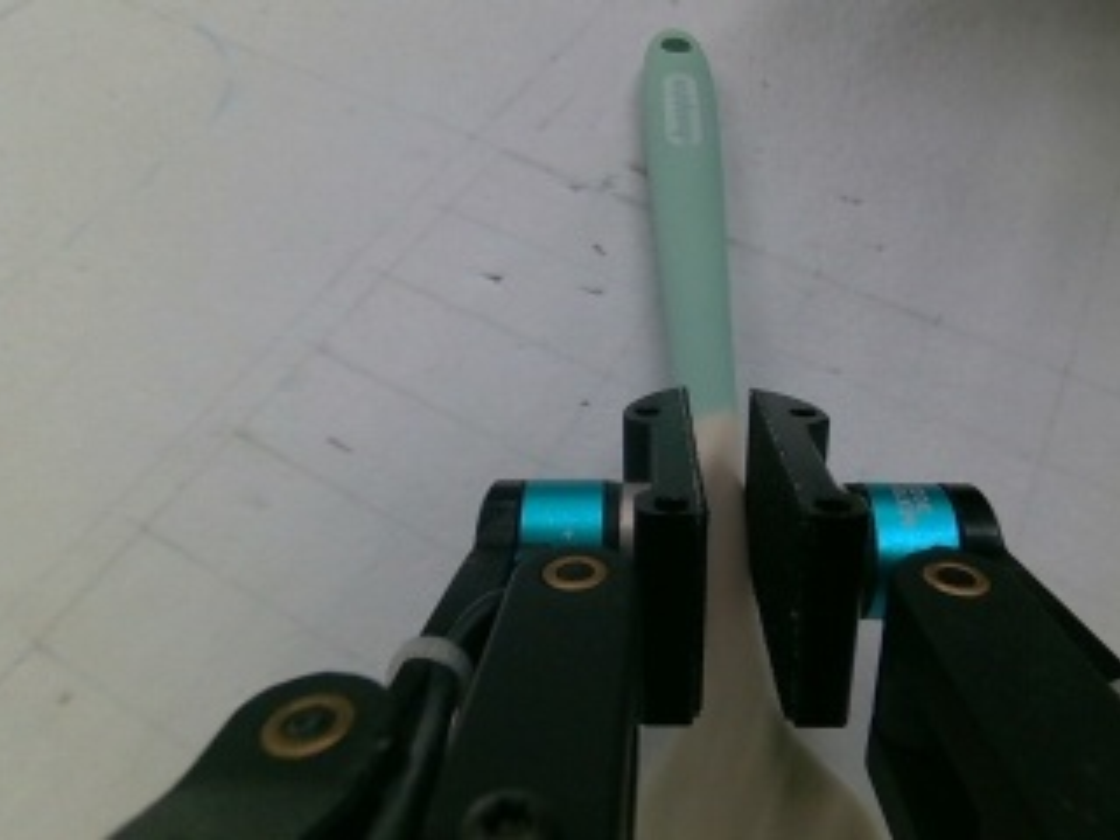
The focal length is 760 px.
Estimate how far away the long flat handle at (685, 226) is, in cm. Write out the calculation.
Actual span ≈ 1.4 cm
Edges: (653, 230), (726, 223)
Span in the image = √((726 − 653)² + (230 − 223)²) = 73 px
Depth = focal length × actual span / span in the image = 760 × 1.4 / 73 = 14.6 cm
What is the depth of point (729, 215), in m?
0.15
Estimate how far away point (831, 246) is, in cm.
15.0
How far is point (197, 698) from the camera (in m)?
0.10
